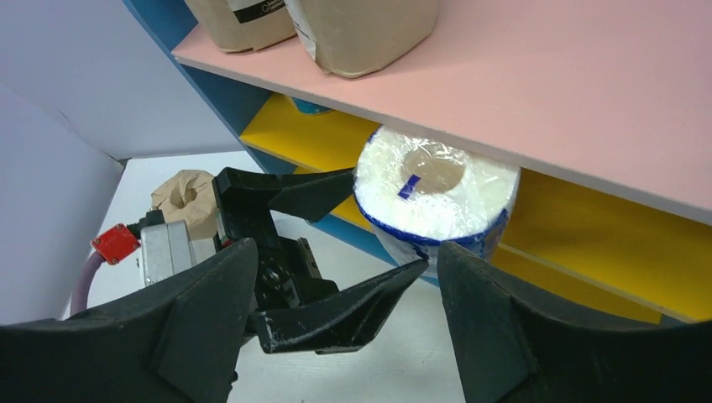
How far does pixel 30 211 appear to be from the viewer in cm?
71.8

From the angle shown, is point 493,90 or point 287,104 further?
point 287,104

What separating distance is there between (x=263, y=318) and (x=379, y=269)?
422mm

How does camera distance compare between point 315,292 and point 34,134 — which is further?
point 34,134

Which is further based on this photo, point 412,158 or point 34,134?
point 34,134

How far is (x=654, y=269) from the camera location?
0.913 feet

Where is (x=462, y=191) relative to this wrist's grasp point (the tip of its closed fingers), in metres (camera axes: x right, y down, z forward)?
(0.070, -0.024, 0.074)

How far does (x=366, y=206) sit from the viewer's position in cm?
23.9

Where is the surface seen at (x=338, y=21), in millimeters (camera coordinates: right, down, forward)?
(-9, -111, 224)

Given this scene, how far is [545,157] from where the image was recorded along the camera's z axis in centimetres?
20.2

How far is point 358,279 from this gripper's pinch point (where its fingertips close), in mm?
481

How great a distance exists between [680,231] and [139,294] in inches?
14.55

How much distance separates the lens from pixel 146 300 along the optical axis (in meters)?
0.083

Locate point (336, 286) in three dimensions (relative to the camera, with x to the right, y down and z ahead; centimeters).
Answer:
(-1.4, 7.0, 30.0)

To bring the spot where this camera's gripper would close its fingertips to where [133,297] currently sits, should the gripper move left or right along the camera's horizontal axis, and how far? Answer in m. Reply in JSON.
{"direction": "left", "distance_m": 0.050}

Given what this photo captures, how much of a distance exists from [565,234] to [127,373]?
326mm

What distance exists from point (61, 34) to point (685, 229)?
32.79 inches

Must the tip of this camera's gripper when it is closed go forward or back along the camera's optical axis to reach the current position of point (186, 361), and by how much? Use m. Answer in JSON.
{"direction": "back", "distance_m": 0.063}

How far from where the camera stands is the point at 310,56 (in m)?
0.288

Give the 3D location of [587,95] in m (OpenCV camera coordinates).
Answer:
(0.139, -0.063, 0.214)

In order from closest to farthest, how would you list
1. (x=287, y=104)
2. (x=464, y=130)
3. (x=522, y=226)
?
(x=464, y=130), (x=522, y=226), (x=287, y=104)

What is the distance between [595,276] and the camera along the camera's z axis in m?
0.286

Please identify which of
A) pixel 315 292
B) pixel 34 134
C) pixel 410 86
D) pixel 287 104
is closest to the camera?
pixel 410 86

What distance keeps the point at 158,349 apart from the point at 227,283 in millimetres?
42

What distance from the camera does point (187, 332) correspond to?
87 mm

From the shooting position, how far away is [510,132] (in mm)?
215

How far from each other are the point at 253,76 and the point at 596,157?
24.8 cm
